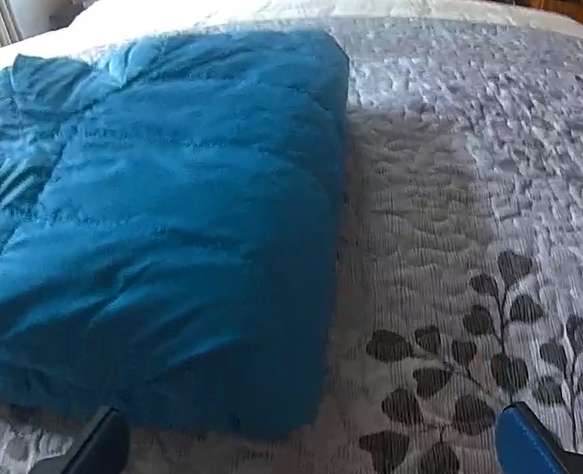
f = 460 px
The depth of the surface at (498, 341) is 0.249m.
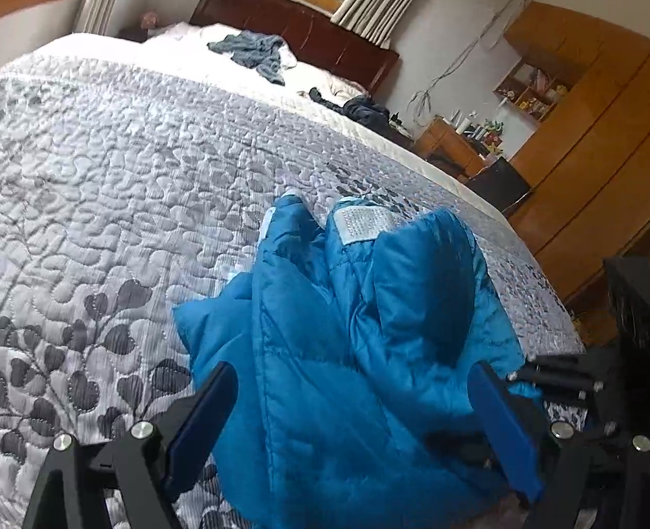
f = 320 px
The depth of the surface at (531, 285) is 0.690m.
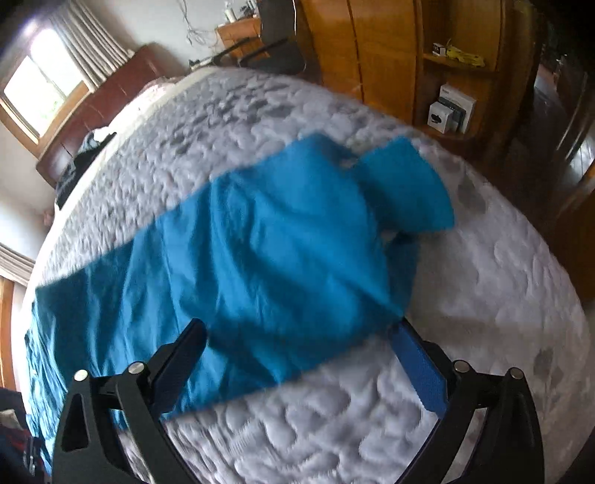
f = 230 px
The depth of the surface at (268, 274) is 0.114m.
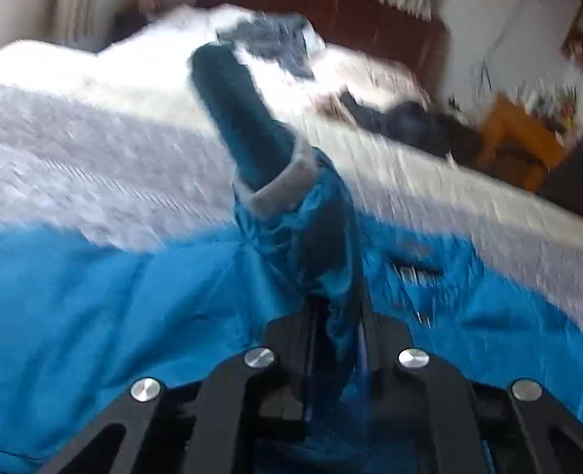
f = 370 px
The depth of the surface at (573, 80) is 2.336m.
